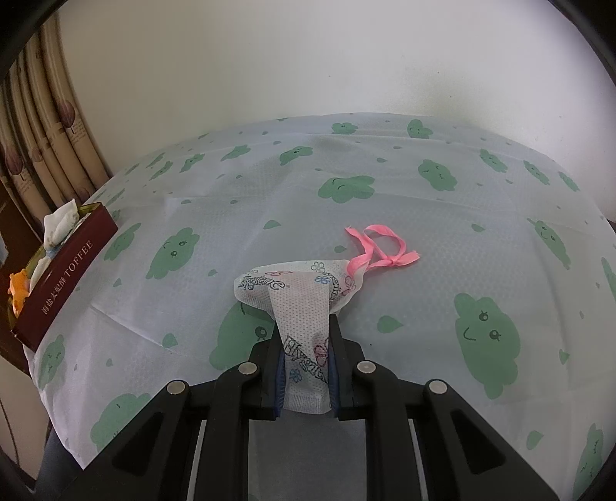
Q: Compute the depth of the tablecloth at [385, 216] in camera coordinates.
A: ~182mm.
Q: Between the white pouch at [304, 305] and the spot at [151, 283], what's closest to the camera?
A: The white pouch at [304, 305].
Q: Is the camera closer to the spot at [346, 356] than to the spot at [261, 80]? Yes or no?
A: Yes.
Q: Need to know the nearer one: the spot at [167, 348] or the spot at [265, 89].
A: The spot at [167, 348].
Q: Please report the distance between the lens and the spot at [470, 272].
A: ~132mm.
